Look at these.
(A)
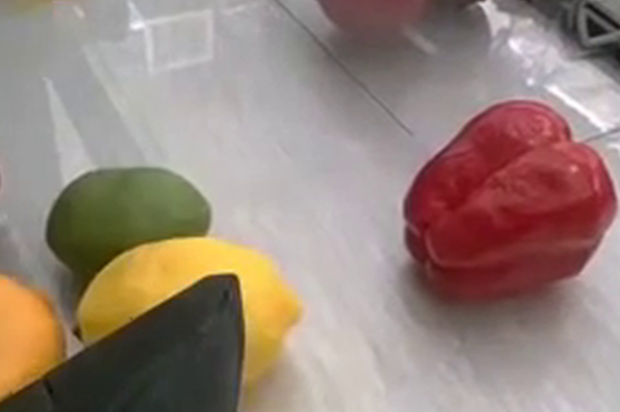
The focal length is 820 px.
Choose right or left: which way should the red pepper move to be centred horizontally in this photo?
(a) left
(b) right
(a)
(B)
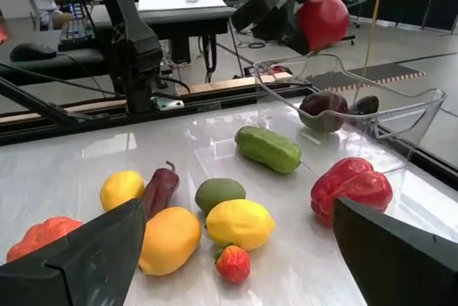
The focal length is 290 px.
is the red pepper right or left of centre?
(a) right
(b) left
(a)
